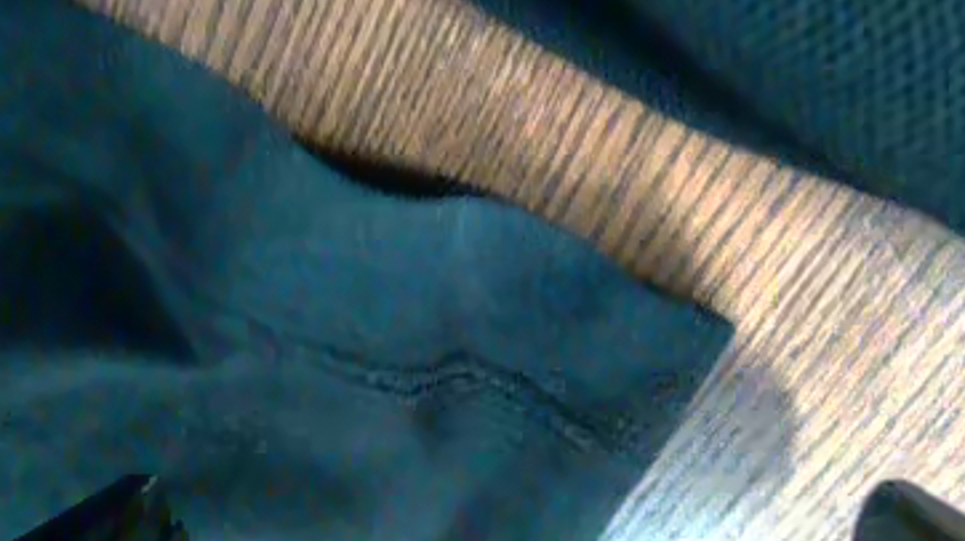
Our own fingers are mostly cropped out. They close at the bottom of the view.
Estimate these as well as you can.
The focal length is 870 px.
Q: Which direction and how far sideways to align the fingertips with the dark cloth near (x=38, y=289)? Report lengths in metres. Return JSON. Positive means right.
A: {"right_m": -0.059}
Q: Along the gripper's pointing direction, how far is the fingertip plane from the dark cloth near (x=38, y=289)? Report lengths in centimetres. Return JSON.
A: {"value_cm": 2.0}
